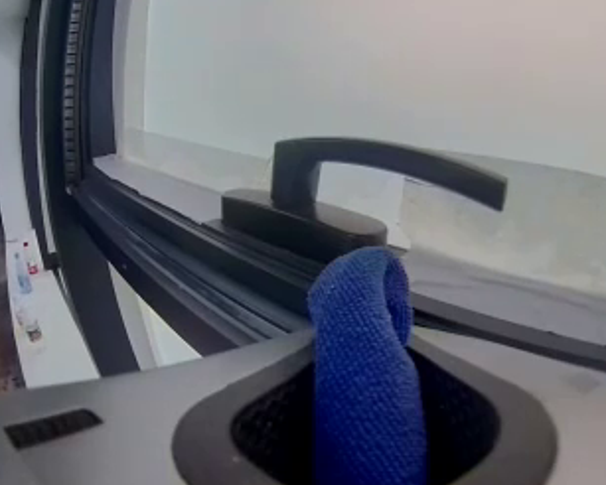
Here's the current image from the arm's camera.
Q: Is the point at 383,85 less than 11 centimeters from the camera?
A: no
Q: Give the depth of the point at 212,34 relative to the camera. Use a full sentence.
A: Measured from the camera, the point at 212,34 is 22.7 centimeters away.
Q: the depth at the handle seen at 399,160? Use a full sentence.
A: Measured from the camera, the handle seen at 399,160 is 11.9 centimeters away.
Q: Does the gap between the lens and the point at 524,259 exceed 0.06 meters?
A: yes
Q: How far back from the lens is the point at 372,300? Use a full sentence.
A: The point at 372,300 has a depth from the camera of 8.0 centimeters.
